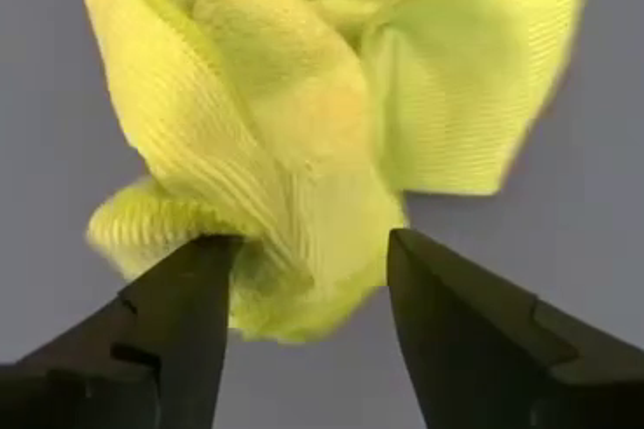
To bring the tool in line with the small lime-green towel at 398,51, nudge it right.
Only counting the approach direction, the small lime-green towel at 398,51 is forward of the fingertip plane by 3.4 inches.
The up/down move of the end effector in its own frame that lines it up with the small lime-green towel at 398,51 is 0.9 inches up.
